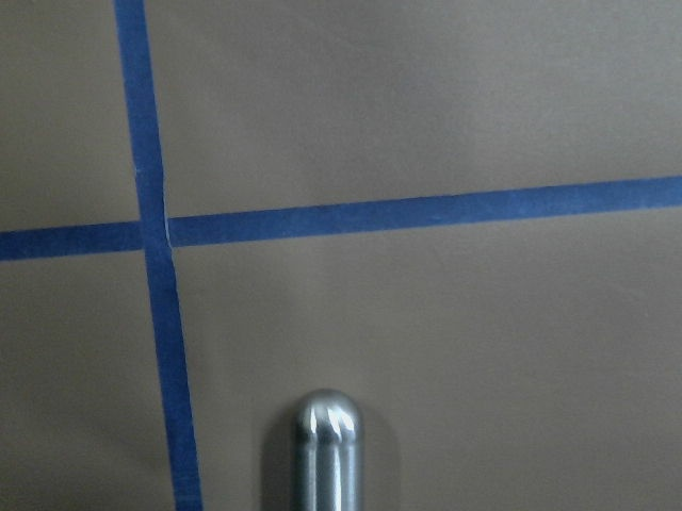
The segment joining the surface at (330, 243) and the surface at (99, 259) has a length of 7.7 cm.
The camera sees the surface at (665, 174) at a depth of 15.9 cm.
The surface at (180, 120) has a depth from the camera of 16.0 cm.
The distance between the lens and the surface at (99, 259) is 16.5 cm.
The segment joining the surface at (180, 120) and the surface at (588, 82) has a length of 13.1 cm.
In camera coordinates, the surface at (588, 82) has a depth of 15.6 cm.
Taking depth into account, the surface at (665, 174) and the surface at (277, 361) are 14.0 cm apart.
